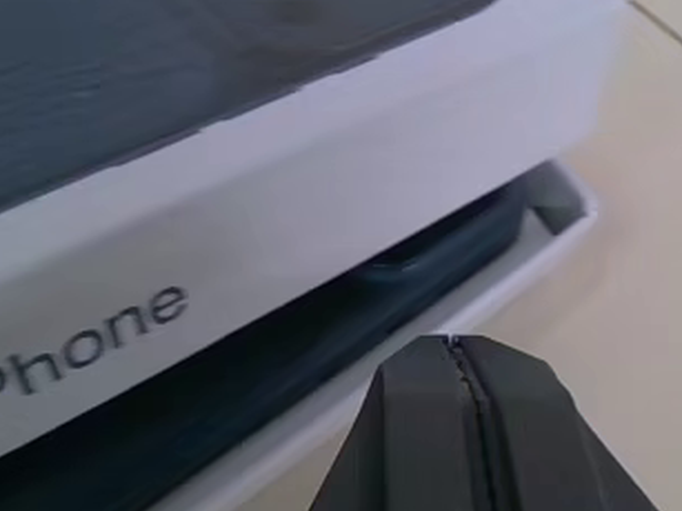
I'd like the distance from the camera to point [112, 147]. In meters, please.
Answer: 0.101
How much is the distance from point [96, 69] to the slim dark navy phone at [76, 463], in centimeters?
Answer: 4.9
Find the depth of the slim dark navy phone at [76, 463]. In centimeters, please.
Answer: 10.9
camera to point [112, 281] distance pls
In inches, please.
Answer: 3.9
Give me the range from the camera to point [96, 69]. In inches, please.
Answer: 4.3
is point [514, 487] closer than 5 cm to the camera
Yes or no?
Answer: No.
